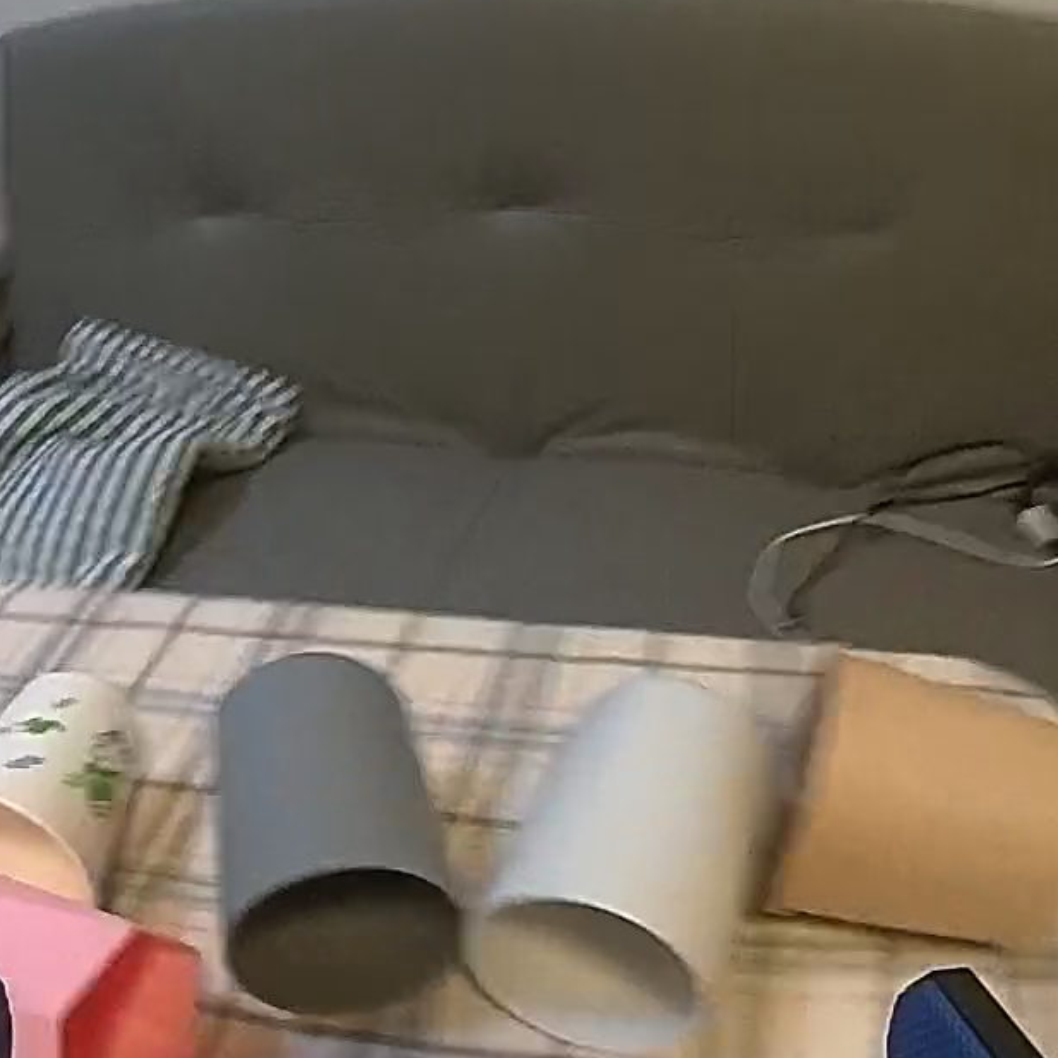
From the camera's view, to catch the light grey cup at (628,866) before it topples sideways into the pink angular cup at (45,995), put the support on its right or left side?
left
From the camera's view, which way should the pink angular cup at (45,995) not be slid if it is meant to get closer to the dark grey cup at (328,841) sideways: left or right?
left
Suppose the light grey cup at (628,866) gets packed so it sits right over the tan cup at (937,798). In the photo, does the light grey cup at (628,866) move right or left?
right
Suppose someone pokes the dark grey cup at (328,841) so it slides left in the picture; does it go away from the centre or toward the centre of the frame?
away from the centre
